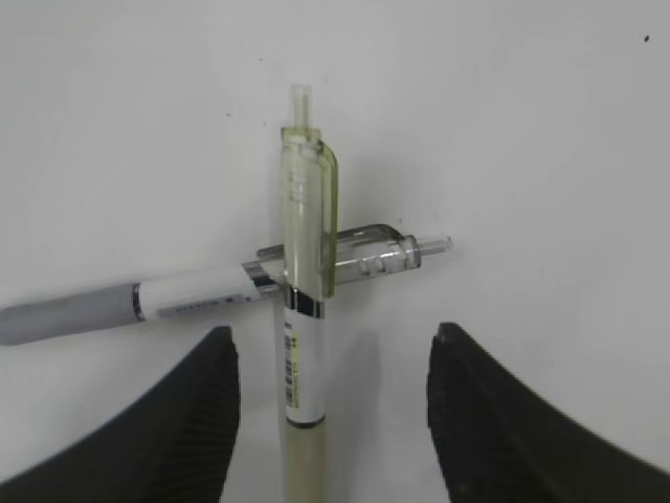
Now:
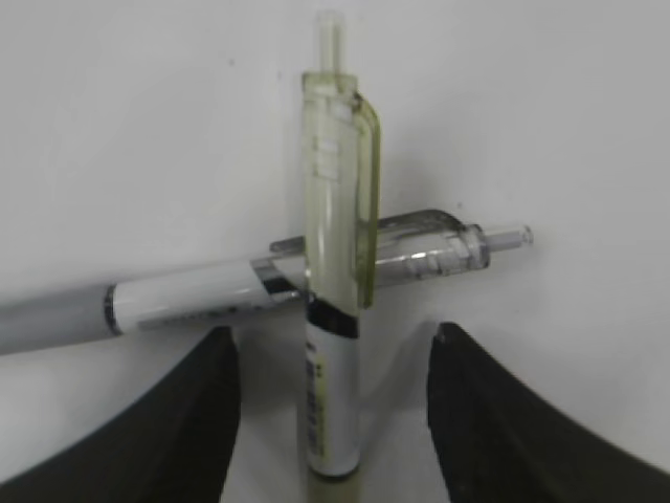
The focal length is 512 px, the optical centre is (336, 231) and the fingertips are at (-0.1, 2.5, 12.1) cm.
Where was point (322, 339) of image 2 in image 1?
[296, 319]
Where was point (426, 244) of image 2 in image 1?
[374, 250]
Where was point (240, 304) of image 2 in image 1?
[235, 295]
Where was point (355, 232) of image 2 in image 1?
[320, 241]
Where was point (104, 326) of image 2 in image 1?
[132, 314]
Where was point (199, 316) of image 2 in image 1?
[203, 306]
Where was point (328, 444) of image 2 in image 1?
[301, 399]
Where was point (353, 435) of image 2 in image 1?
[320, 391]
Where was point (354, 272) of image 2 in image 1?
[320, 271]
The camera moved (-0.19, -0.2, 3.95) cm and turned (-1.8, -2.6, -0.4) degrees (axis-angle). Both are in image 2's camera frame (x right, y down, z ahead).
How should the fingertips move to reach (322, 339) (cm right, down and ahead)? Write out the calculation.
In image 1: (296, 319)
Lens distortion: small
Without the rotation = (296, 319) rotated by (1.8, 2.6, 0.4) degrees = (319, 302)
Disparity in y = 302 - 339 = -37 px
Pixels from centre = 302 - 231 = 71 px
Depth = (focal length * move down - pixels from centre * move ahead) / disparity = (512 * (-0.2) - 71 * 3.95) / (-37) = (-102.4 - 280.45) / (-37) = -382.85 / (-37) = 10.3 cm
Right of the camera = (x - centre x) * depth / focal length = (322 - 336) * 10.3 / 512 = -0.3 cm
Down from the camera = (y - centre y) * depth / focal length = (339 - 231) * 10.3 / 512 = 2.2 cm
From the fingertips = (right, down, depth) - fingertips = (-0.3, 2.2, 10.3) - (-0.1, 2.5, 12.1) = (-0.2, -0.3, -1.8) cm
Between the fingers? maybe
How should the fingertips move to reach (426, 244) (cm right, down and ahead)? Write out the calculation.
In image 1: (374, 250)
Lens distortion: small
Without the rotation = (374, 250) rotated by (1.8, 2.6, 0.4) degrees = (397, 234)
Disparity in x = 397 - 426 = -29 px
Pixels from centre = 397 - 336 = 61 px
Depth = (focal length * move right - pixels from centre * move ahead) / disparity = (512 * (-0.19) - 61 * 3.95) / (-29) = (-97.28 - 240.95) / (-29) = -338.23 / (-29) = 11.7 cm
Right of the camera = (x - centre x) * depth / focal length = (426 - 336) * 11.7 / 512 = 2.1 cm
Down from the camera = (y - centre y) * depth / focal length = (244 - 231) * 11.7 / 512 = 0.3 cm
From the fingertips = (right, down, depth) - fingertips = (2.1, 0.3, 11.7) - (-0.1, 2.5, 12.1) = (2.2, -2.2, -0.4) cm
Between the fingers? no
